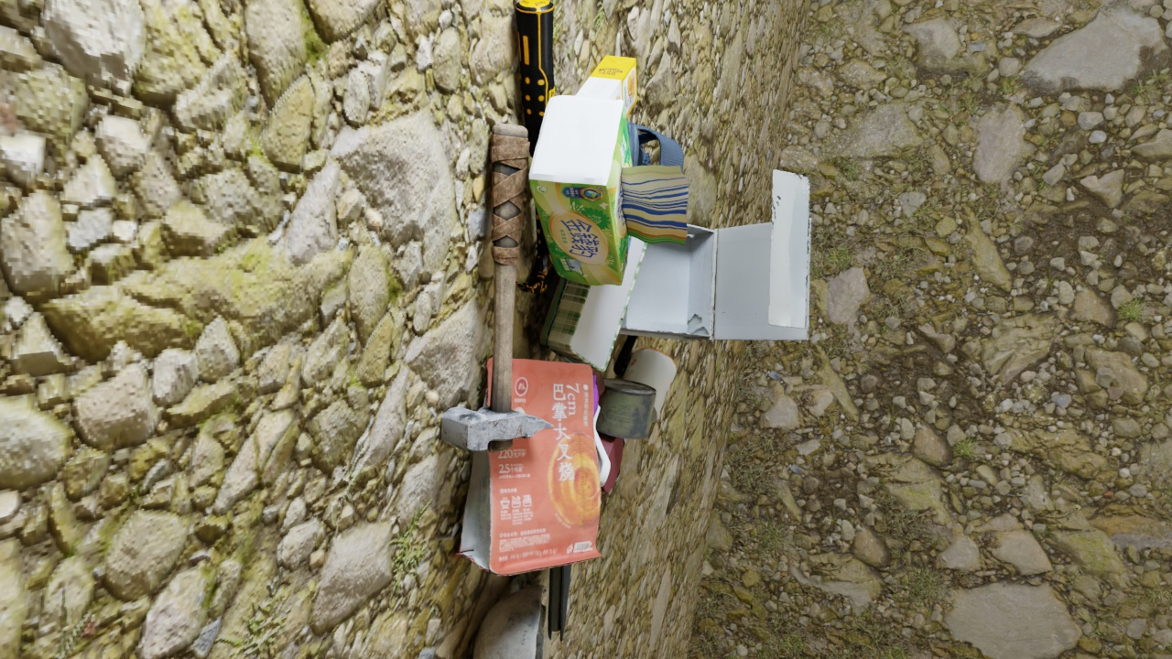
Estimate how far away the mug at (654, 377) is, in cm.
142.5
